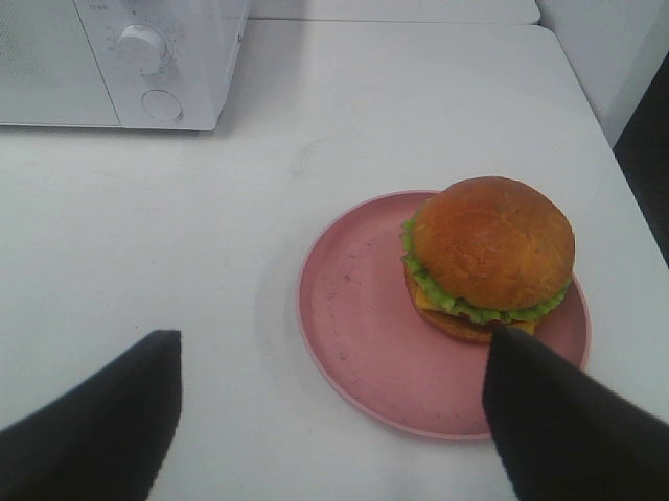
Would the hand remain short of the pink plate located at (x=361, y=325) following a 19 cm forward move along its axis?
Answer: Yes
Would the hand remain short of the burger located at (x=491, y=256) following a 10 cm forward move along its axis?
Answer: Yes
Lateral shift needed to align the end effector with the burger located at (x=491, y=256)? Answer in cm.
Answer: 10.1 to the right
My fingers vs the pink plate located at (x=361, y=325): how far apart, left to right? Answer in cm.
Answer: 2.5 to the right
